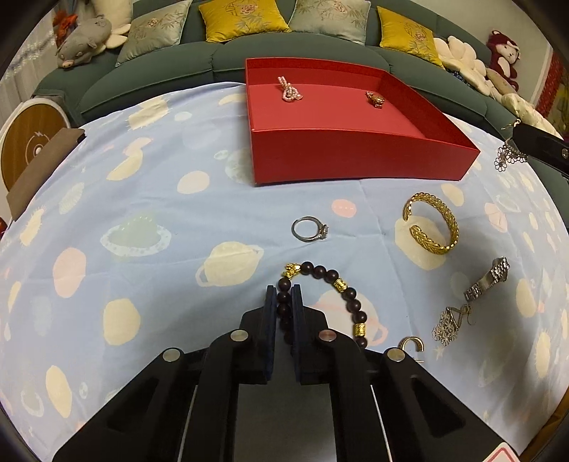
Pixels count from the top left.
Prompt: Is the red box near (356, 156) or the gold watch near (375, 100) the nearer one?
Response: red box

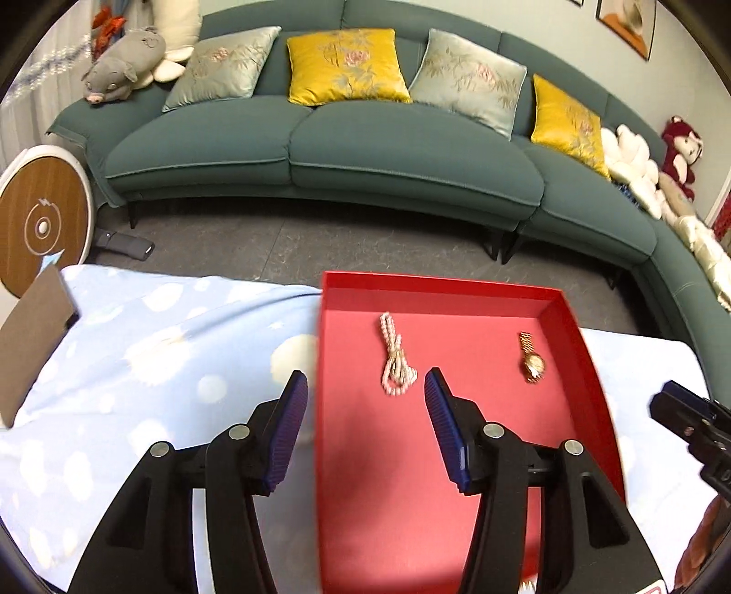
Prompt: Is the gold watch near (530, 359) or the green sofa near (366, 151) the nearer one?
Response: gold watch

